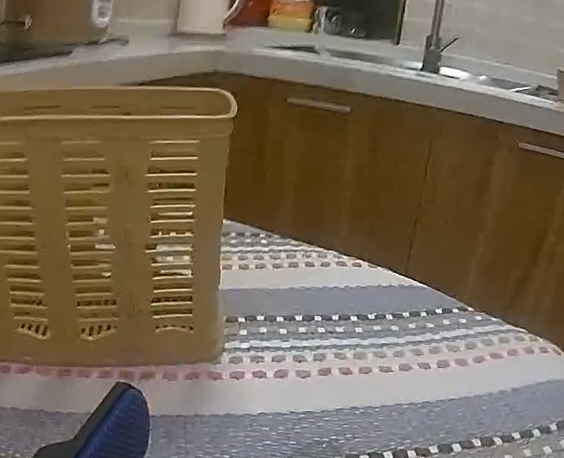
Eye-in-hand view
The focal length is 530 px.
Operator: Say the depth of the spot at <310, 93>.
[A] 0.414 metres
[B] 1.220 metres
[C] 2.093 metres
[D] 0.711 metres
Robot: [B] 1.220 metres
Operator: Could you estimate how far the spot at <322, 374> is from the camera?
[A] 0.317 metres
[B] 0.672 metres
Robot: [A] 0.317 metres
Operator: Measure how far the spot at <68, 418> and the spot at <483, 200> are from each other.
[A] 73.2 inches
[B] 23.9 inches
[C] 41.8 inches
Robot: [C] 41.8 inches
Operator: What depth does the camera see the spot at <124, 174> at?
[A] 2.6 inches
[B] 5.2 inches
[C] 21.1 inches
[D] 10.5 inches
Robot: [D] 10.5 inches
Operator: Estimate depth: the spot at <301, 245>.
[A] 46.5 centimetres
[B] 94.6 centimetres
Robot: [A] 46.5 centimetres
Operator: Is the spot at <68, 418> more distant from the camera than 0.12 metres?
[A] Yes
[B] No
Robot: [A] Yes
